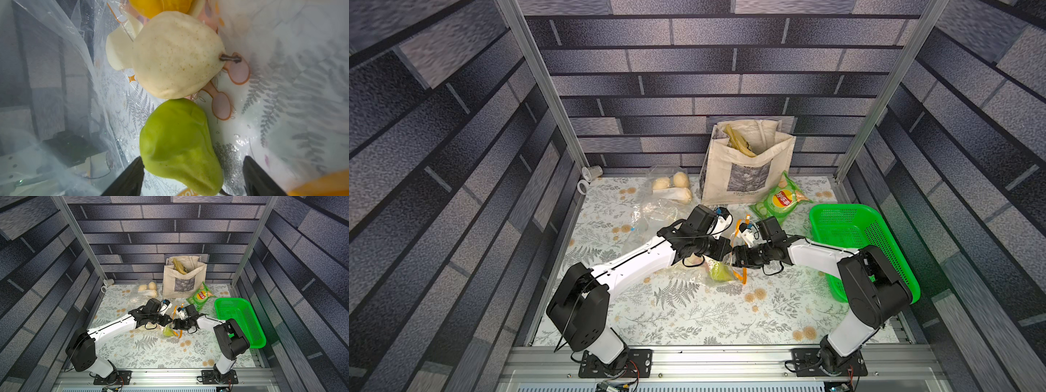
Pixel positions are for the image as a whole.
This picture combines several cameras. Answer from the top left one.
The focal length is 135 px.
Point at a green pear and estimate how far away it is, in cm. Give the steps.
Location: (178, 147)
Edge pixels: (151, 173), (212, 147)
Size in pixels = √((212 − 151)² + (173 − 147)²) = 66 px
Real size ≈ 5.5 cm
Distance from the camera = focal length × real size ÷ size in pixels = 135 × 5.5 ÷ 66 = 11.2 cm
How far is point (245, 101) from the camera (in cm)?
11.7
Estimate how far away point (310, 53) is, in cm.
8.5
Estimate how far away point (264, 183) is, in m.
0.07
